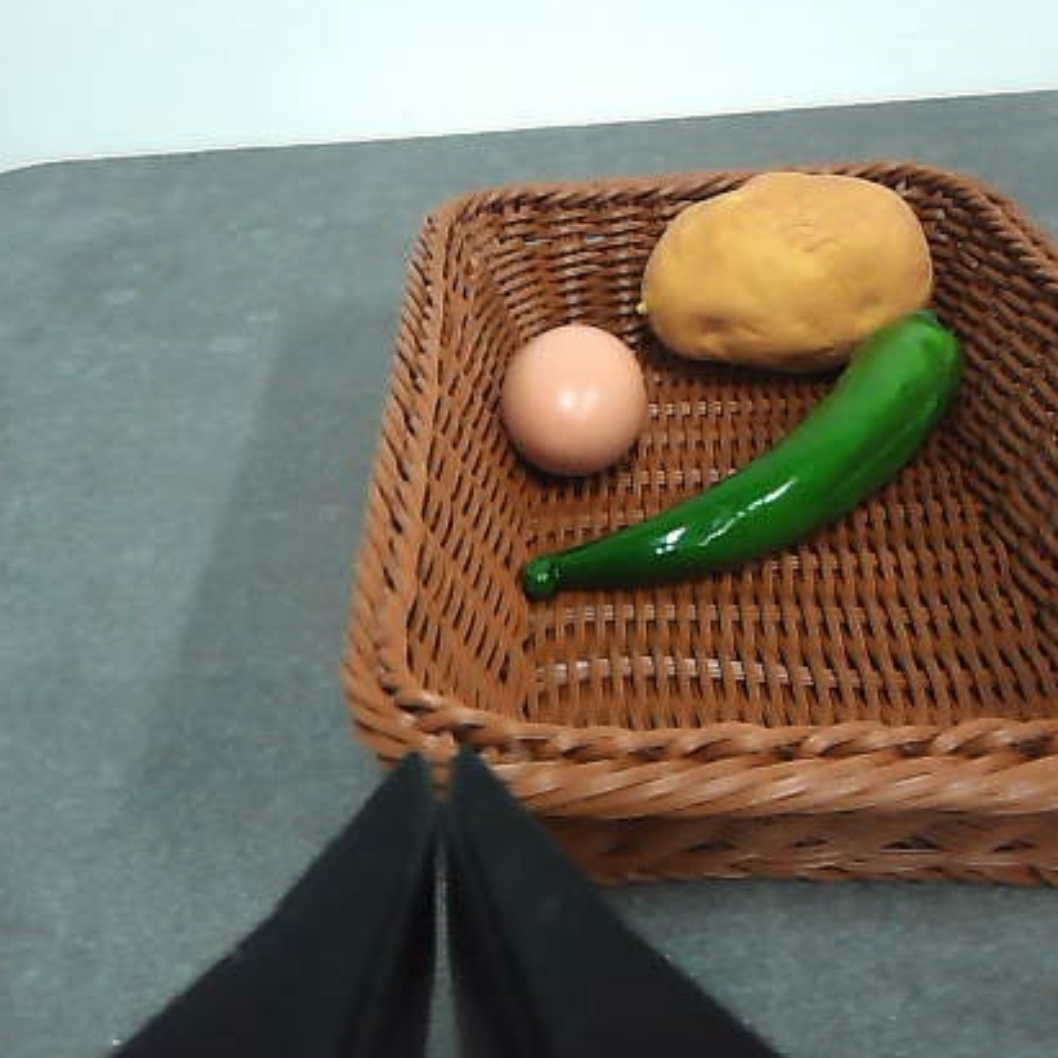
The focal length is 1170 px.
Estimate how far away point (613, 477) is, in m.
0.359
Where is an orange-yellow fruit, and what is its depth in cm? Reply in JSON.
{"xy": [783, 269], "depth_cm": 36.3}
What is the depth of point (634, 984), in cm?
7.8
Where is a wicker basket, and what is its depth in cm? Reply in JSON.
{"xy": [758, 773], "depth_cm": 19.3}
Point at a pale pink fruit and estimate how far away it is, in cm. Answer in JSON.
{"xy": [575, 395], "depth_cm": 33.7}
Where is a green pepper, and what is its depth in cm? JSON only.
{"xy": [758, 490], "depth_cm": 31.0}
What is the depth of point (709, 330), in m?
0.379
